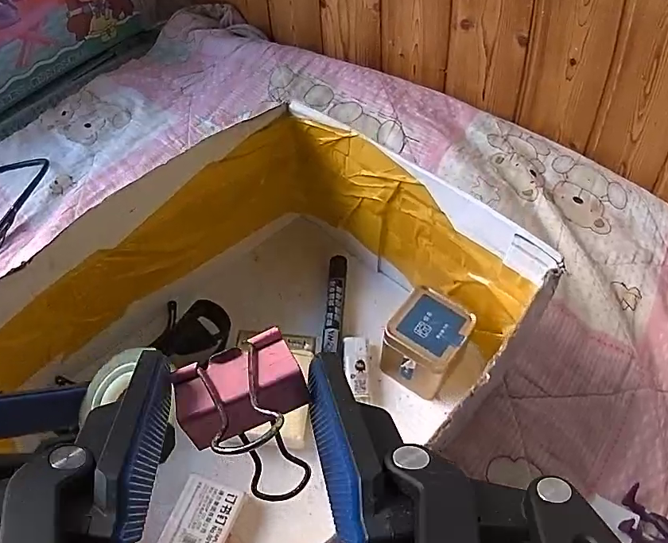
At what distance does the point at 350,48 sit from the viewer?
0.584m

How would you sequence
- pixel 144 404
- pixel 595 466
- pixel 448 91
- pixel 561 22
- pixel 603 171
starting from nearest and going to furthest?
1. pixel 144 404
2. pixel 595 466
3. pixel 561 22
4. pixel 603 171
5. pixel 448 91

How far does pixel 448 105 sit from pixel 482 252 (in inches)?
11.44

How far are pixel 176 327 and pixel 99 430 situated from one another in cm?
25.4

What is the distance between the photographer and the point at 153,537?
0.850ft

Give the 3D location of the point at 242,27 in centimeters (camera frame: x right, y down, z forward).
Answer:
(-12.2, -35.3, 63.6)

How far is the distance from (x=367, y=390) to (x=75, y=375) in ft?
0.693

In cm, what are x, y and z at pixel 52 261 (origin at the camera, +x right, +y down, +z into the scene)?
(-16.9, -0.4, 26.0)

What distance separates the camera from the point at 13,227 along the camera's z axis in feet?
1.387

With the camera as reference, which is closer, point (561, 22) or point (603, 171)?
point (561, 22)

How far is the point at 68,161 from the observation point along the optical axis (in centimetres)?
48.3

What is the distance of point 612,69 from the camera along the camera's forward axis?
1.307ft

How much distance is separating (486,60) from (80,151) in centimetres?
47.0

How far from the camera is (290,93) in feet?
1.785

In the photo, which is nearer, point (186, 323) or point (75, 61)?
point (186, 323)

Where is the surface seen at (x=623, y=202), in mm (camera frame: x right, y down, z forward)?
(300, -63, 433)

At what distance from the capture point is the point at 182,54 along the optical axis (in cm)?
61.7

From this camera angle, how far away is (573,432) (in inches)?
11.96

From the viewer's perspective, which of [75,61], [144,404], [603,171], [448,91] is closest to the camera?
[144,404]

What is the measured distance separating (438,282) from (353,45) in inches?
15.03

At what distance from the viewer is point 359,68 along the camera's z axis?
0.554 meters

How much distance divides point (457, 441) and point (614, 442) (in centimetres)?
12.2

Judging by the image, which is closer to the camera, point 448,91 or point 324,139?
point 324,139
